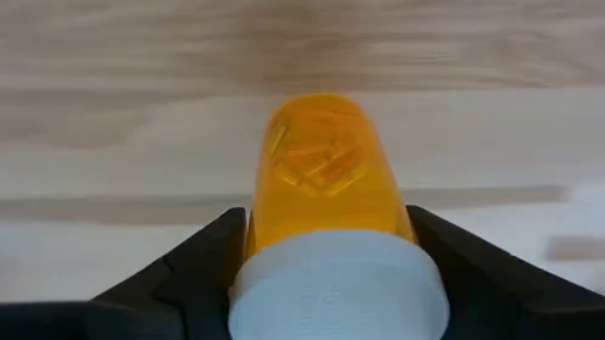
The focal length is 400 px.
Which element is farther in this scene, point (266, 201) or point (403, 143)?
point (403, 143)

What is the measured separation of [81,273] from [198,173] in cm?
8.5

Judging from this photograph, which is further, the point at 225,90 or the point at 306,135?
the point at 225,90

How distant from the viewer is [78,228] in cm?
17.2

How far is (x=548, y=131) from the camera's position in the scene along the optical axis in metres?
0.154

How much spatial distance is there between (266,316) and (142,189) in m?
0.106

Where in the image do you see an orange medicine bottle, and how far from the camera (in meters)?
(326, 172), 0.093 meters

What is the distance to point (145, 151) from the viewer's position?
6.04 inches

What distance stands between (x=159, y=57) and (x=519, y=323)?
0.127 metres

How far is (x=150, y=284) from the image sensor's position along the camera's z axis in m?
0.064

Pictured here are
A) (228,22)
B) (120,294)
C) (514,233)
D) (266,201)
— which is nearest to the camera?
(120,294)

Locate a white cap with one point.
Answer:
(337,307)

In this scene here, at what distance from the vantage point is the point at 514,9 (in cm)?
13.0

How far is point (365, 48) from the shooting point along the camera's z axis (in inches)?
5.33

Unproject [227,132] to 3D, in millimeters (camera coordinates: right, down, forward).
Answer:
(-29, -15, 150)

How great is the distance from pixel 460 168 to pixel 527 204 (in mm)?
37

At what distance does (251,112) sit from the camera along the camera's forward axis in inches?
5.75

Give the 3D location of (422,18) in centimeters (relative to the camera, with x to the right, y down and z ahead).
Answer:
(4.0, -5.0, 13.1)

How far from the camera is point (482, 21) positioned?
132 millimetres
